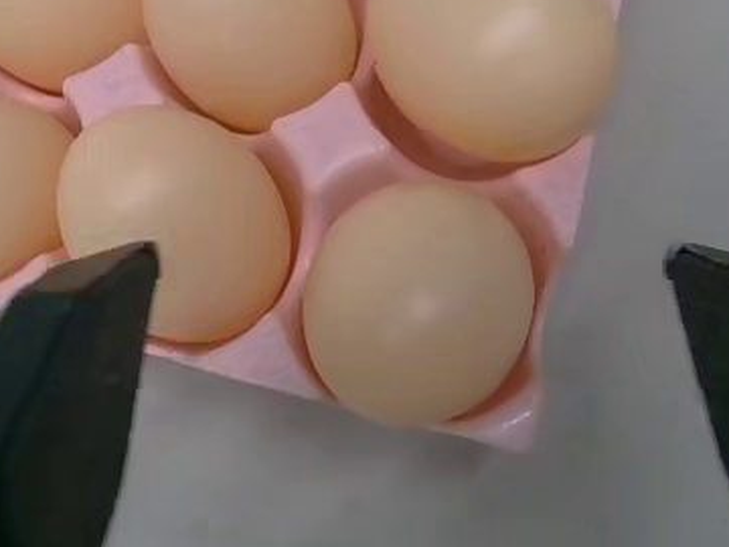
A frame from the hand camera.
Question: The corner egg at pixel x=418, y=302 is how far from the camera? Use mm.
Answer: That's 115 millimetres.

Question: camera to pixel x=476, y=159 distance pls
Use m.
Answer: About 0.139 metres from the camera.

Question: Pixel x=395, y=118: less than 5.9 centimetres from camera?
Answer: no

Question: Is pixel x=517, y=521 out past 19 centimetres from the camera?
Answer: no

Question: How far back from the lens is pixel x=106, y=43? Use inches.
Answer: It's about 5.8 inches away.

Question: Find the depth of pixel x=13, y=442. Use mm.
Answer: It's roughly 63 millimetres from the lens.

